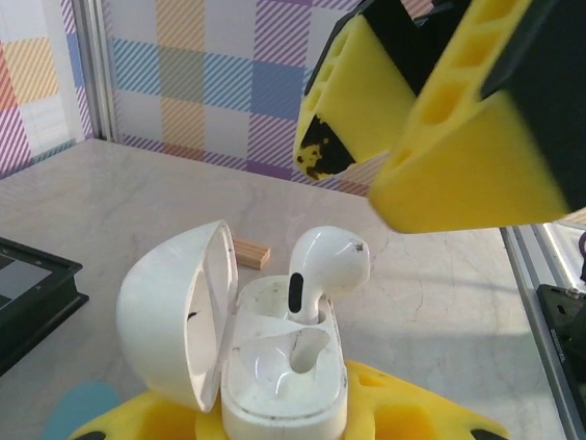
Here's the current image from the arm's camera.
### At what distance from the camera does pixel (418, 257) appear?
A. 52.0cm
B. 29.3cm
A

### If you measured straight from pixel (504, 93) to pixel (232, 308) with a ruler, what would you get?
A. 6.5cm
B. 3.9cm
A

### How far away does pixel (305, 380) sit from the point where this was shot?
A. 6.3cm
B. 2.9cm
A

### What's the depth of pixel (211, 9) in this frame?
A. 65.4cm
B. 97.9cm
A

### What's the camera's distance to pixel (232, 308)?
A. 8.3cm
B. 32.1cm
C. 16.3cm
A

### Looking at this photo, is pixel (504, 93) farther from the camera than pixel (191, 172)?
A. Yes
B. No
B

